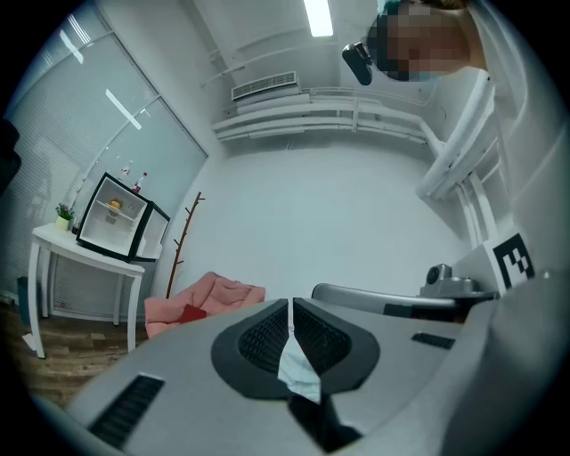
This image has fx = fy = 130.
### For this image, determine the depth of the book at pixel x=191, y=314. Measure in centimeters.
75.4 cm

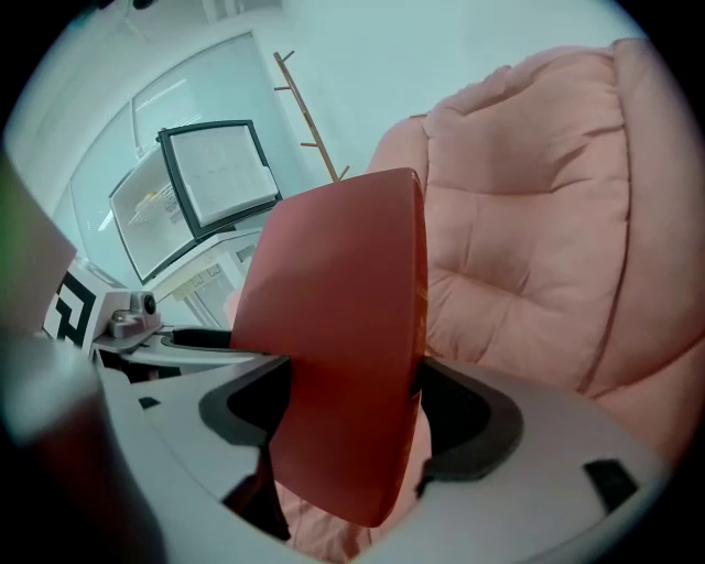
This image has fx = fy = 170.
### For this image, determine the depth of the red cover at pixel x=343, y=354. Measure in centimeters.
8.4 cm

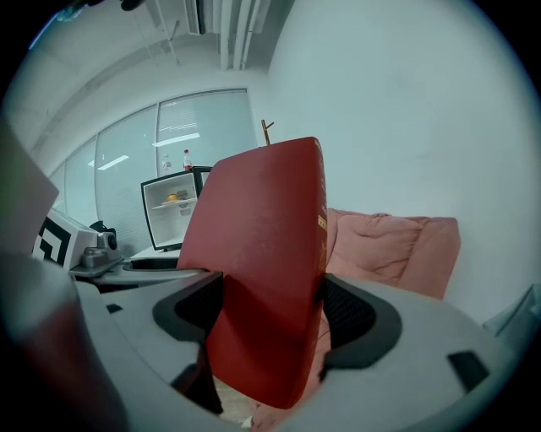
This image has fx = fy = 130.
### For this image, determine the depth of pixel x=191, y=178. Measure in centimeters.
76.0 cm

